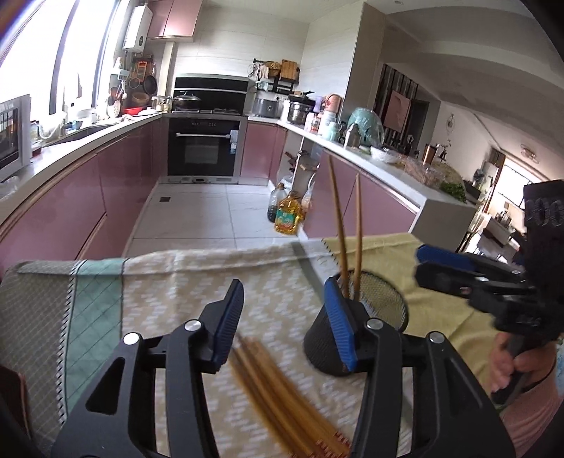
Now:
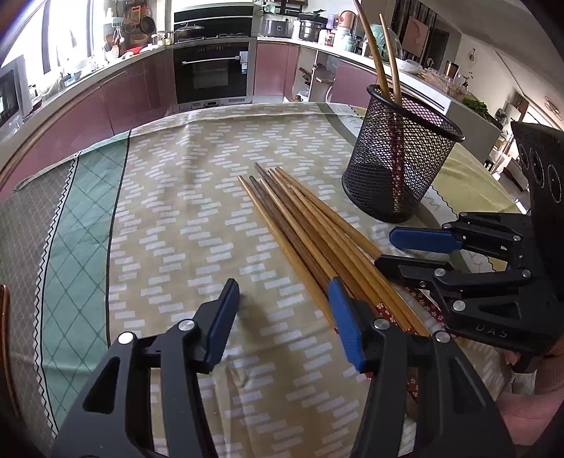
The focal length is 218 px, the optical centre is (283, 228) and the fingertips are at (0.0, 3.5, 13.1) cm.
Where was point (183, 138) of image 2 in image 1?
[171, 290]
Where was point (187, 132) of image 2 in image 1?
[174, 283]
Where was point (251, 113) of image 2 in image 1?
[230, 262]
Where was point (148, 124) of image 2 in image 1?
[139, 258]
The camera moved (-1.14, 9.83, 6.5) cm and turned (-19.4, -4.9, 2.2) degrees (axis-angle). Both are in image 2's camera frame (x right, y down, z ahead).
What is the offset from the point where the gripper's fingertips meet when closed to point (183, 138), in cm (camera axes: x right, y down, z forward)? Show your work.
In image 1: (171, 290)
Lens distortion: too large to triangulate
Depth by eye ~ 21.2 cm
Right of the camera ~ -11.3 cm
Down from the camera ~ -10.1 cm
Offset = (right, down, depth) - fingertips = (-11.3, -10.1, 21.2) - (0.0, 3.5, 13.1) = (-11.3, -13.6, 8.1) cm
Would the fingertips close on that exact spot? no
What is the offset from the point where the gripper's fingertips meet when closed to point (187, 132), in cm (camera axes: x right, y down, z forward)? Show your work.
In image 1: (174, 283)
Lens distortion: too large to triangulate
Depth by eye ~ 21.6 cm
Right of the camera ~ -11.0 cm
Down from the camera ~ -11.0 cm
Offset = (right, down, depth) - fingertips = (-11.0, -11.0, 21.6) - (0.0, 3.5, 13.1) = (-11.0, -14.5, 8.5) cm
Would the fingertips close on that exact spot? no
